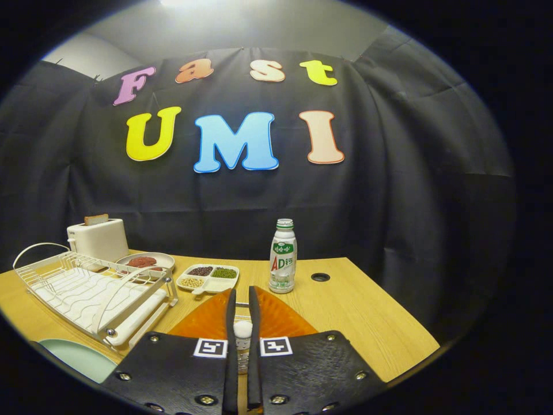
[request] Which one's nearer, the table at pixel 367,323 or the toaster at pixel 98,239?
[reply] table
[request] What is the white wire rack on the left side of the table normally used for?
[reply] It is normally used for holding washed dishes while they dry.
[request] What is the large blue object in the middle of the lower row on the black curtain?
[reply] It is a letter M.
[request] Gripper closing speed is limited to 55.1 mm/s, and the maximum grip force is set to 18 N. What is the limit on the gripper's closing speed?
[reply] The gripper's closing speed is limited to 55.1 mm/s.
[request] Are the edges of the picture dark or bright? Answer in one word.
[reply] Dark
